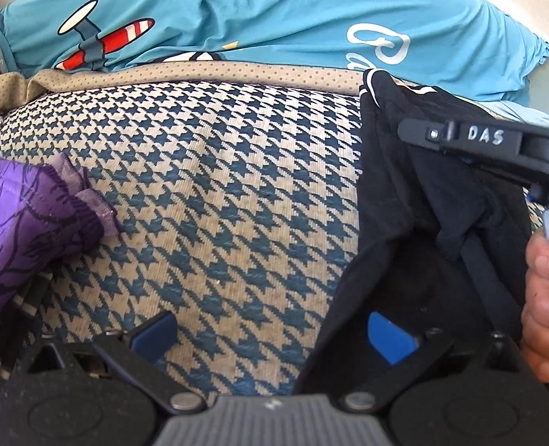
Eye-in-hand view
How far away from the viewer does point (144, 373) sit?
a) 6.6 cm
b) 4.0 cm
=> a)
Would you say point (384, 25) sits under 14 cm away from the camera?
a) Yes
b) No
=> b)
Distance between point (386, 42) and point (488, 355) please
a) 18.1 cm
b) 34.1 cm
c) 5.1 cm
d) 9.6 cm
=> b)
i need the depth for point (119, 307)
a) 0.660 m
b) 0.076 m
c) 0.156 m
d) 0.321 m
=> c)
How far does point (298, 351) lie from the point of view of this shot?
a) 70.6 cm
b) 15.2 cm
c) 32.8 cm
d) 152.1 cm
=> b)
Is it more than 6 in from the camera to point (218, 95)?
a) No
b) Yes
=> b)
